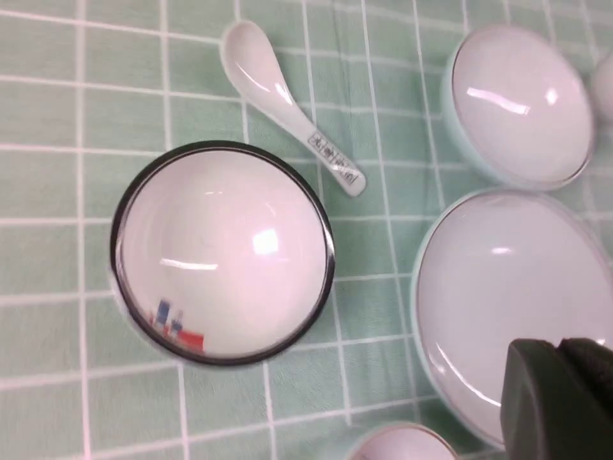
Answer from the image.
Depth to point (87,28), please.
A. 17.4 centimeters B. 34.3 centimeters C. 67.6 centimeters D. 8.8 centimeters
B

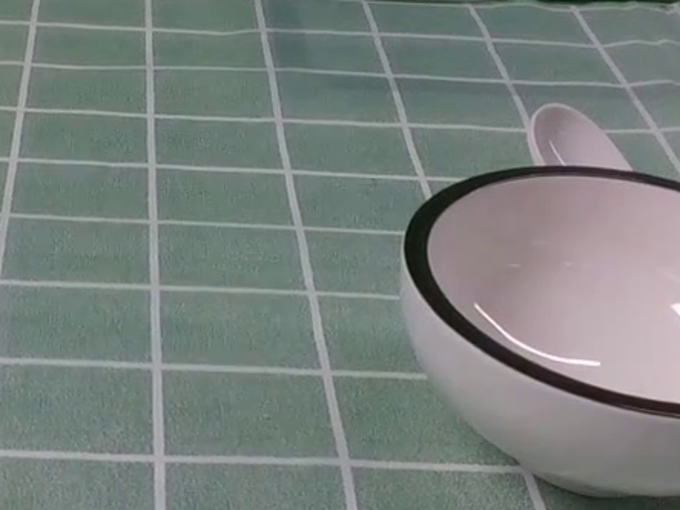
Depth to point (85,175), please.
A. 46.7 centimeters B. 22.5 centimeters
A

